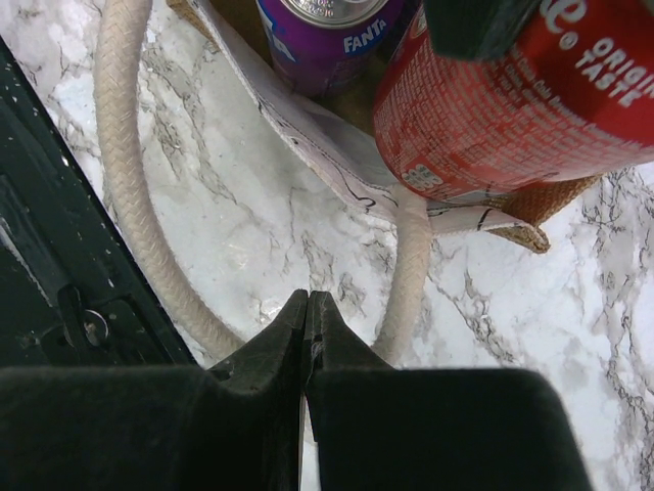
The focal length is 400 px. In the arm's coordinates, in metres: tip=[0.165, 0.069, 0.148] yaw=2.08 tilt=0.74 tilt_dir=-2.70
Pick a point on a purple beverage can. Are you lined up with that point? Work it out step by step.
Purple beverage can: at (323, 41)
Spot straight below the gripper: (304, 245)
Gap right in the image ~ 0.007 m
Gap up in the image ~ 0.099 m
Image right, in the arm's axes = (cos(yaw), sin(yaw)) = (cos(2.08), sin(2.08)) = (-0.487, 0.873)
Image up, in the arm's axes = (-sin(yaw), cos(yaw)) = (-0.873, -0.487)
Move = gap right * image right + gap up * image up = 0.007 * (-0.487, 0.873) + 0.099 * (-0.873, -0.487) = (-0.090, -0.042) m
Target = tip + move = (0.165, 0.069) + (-0.090, -0.042) = (0.075, 0.027) m
Length of the move = sqrt((-0.090)**2 + (-0.042)**2) = 0.099 m
Lined up (within 0.02 m)? 0.099 >= 0.02, so no
